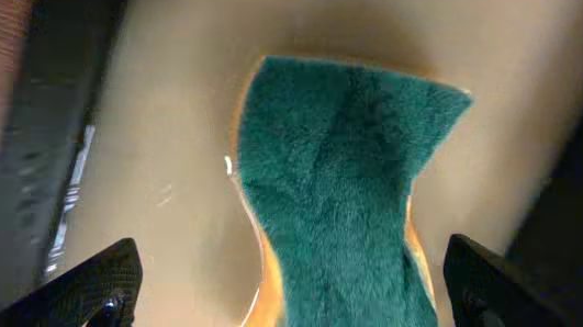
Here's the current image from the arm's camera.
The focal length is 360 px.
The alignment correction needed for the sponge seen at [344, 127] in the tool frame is 1.6 cm to the right and 2.4 cm up.
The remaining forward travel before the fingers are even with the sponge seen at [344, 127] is 3.0 cm.
